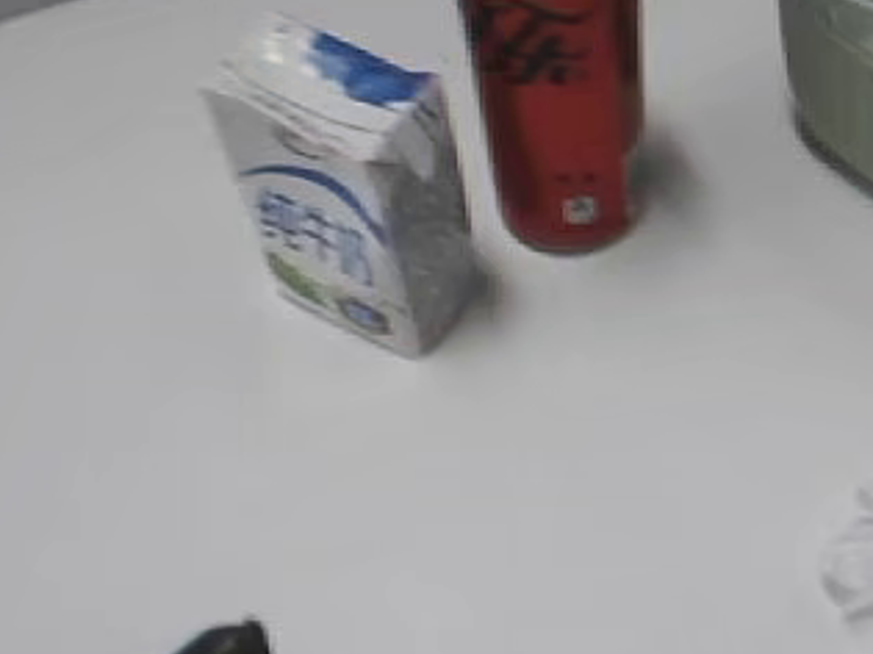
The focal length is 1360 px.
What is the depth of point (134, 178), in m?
0.502
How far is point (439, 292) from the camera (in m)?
0.434
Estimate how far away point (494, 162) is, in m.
0.443
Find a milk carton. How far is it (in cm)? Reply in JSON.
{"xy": [336, 137], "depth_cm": 36.7}
